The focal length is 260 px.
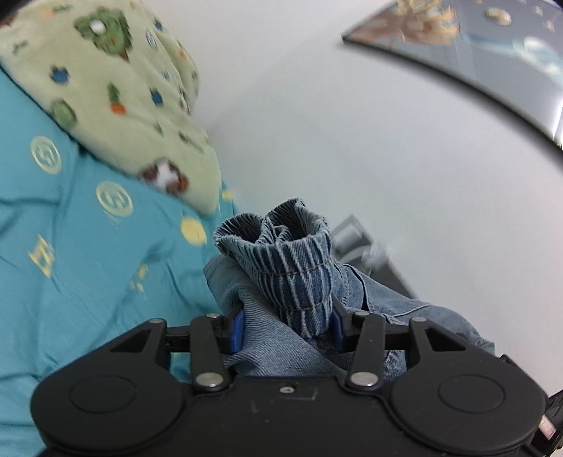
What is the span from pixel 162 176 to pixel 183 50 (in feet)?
2.30

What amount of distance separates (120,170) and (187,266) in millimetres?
228

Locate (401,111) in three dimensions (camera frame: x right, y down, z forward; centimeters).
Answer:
(28.8, -32.8, 56.0)

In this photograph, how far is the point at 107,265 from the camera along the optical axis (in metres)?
0.27

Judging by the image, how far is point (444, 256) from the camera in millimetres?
413

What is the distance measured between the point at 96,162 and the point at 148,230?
0.597 ft

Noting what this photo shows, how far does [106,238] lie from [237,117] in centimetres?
89.0

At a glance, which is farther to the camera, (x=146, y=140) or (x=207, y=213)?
(x=207, y=213)

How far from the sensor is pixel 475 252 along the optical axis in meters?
0.38

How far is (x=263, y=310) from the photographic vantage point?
122 millimetres

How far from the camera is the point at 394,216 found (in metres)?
0.50

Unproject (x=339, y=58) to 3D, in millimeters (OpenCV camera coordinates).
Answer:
(187, -663, 772)

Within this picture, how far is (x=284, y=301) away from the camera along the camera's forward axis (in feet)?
0.39

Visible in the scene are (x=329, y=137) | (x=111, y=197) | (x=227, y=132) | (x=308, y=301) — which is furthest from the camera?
(x=227, y=132)

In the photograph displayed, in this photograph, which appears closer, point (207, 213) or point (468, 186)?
point (468, 186)

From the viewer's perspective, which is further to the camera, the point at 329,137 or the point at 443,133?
the point at 329,137

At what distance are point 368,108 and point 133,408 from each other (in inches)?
29.52

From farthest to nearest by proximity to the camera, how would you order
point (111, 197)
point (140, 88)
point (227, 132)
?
point (227, 132) > point (140, 88) > point (111, 197)

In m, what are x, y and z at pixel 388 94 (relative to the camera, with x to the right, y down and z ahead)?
(0.277, -0.403, 0.599)

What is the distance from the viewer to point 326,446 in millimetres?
39

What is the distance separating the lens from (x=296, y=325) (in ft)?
0.40

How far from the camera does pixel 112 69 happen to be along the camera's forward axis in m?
0.38

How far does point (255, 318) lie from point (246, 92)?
119.8 centimetres
